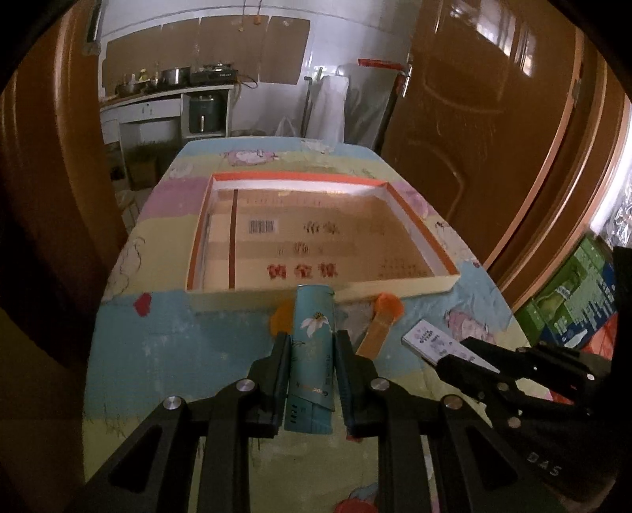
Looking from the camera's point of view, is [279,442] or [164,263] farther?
[164,263]

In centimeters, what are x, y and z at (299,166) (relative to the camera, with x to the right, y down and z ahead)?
(-2.8, -22.0, 45.1)

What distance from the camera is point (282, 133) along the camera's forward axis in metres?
1.20

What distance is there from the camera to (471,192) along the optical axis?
0.60 meters

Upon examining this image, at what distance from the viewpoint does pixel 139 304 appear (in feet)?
0.62

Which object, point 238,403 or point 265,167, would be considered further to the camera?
point 265,167

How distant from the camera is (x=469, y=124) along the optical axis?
54.0 centimetres

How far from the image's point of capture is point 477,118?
1.633 ft

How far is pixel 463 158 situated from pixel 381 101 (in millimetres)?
849

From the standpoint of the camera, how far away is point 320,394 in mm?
103

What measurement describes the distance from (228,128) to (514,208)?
166.2 cm

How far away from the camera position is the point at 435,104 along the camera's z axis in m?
0.67

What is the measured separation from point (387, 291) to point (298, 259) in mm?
102

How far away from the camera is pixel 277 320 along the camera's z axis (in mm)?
203

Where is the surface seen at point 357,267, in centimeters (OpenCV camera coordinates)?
(5.0, -1.0, 27.6)

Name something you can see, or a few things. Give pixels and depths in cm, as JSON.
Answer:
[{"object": "tray", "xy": [395, 290], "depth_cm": 24.1}]

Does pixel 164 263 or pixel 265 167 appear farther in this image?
pixel 265 167

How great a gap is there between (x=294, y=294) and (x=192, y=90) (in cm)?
160.9
